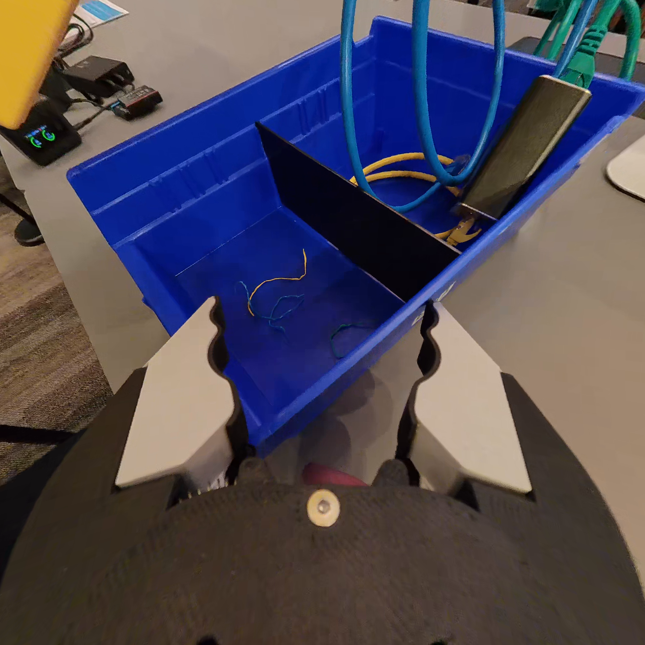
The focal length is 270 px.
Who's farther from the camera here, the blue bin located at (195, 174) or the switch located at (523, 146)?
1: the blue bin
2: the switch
1

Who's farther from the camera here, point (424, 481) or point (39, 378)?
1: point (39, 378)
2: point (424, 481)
1

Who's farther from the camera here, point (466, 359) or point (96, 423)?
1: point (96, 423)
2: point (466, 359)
2

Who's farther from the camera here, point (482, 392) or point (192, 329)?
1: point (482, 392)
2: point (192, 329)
2

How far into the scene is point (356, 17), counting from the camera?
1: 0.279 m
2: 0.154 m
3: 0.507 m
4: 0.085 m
3

